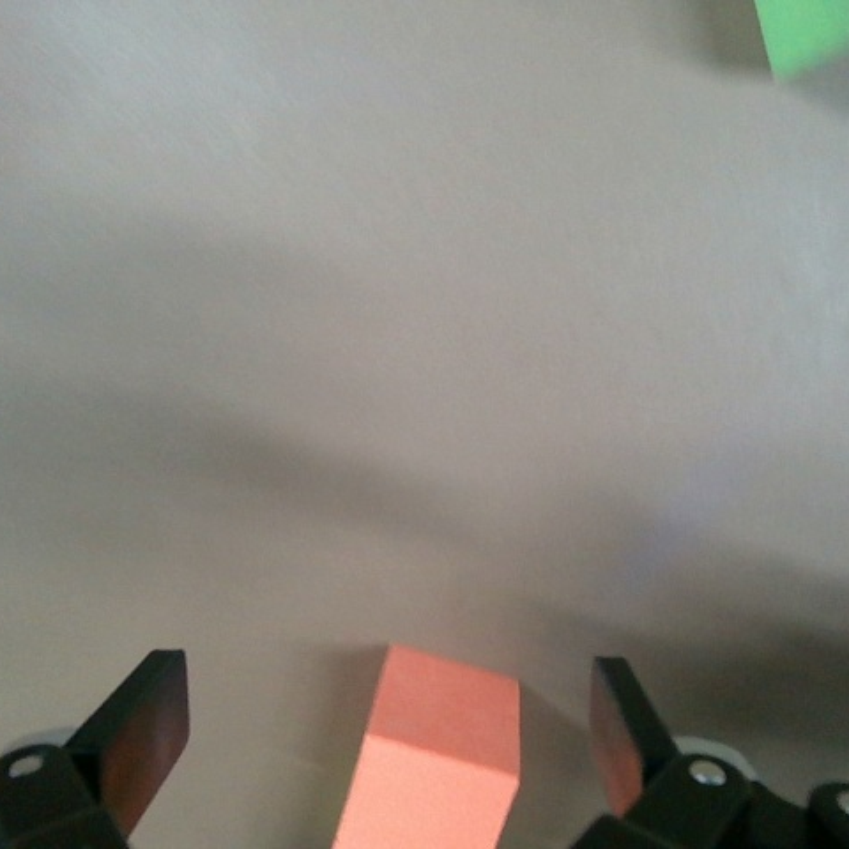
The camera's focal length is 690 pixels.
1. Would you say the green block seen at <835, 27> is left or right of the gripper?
right
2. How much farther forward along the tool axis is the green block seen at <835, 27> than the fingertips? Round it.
approximately 5 cm
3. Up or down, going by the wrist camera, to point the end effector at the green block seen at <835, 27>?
up
